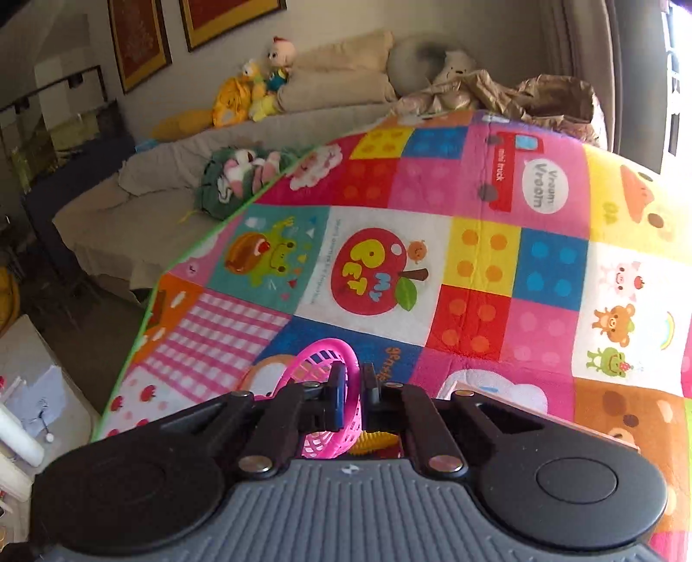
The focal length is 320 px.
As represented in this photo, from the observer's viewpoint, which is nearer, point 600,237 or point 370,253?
point 600,237

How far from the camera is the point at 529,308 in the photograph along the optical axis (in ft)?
1.243

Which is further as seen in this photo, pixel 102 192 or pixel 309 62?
pixel 102 192

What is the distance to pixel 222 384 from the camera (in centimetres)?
39.0

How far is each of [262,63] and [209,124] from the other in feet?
1.498

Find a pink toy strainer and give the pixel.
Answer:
(322, 368)

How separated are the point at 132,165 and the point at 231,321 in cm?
195.1

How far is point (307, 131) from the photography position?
110.2 cm

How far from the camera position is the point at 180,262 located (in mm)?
596

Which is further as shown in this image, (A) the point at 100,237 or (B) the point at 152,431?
(A) the point at 100,237

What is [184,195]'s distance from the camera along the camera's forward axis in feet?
4.842

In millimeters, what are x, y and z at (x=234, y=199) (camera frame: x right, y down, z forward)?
(-346, -276, 890)

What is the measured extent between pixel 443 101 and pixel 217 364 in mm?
692

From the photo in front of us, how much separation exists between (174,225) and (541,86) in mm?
1344

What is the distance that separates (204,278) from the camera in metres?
0.566

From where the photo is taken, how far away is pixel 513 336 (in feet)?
1.247

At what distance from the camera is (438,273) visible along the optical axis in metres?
0.437

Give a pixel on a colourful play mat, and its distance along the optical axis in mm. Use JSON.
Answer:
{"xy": [476, 260], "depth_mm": 416}

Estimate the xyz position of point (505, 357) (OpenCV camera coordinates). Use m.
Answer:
(0.196, 0.083, 0.372)
